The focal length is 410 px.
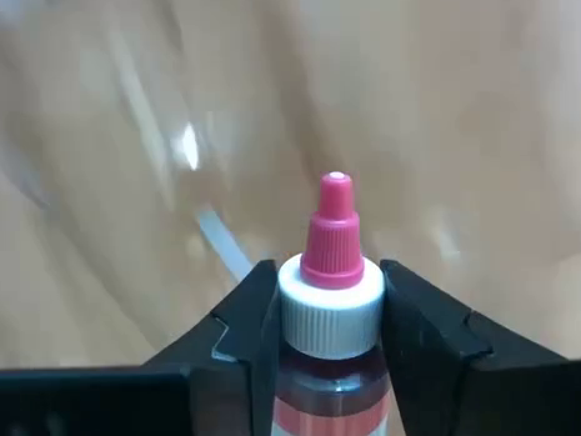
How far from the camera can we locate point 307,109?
0.188 m

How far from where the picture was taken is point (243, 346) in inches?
2.53

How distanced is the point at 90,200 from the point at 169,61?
0.242 ft

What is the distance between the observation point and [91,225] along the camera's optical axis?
0.194 metres

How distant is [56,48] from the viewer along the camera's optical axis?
0.181 metres

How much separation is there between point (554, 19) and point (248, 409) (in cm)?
21.4

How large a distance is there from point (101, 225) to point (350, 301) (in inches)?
5.92

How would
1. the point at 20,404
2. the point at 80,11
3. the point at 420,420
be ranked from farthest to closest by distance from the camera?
1. the point at 80,11
2. the point at 420,420
3. the point at 20,404

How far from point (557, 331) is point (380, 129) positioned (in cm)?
14.0

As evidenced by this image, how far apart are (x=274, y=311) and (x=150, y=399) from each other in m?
0.048

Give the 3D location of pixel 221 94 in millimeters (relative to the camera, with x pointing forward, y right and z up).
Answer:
(186, -31, 56)

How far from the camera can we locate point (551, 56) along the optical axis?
18.6cm

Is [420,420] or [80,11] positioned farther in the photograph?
[80,11]

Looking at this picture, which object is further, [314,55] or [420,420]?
[314,55]

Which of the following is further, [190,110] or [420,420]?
[190,110]

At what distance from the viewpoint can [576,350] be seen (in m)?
0.209

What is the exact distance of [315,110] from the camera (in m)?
0.188

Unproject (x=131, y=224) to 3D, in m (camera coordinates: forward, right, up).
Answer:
(0.195, -0.075, -0.003)

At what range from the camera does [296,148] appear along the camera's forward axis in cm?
19.1

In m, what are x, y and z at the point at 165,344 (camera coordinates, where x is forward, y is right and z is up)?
(0.205, -0.062, -0.063)

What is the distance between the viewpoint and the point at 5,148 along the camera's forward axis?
0.188 meters

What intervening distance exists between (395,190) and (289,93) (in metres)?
0.068

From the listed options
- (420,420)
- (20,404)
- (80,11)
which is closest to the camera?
(20,404)
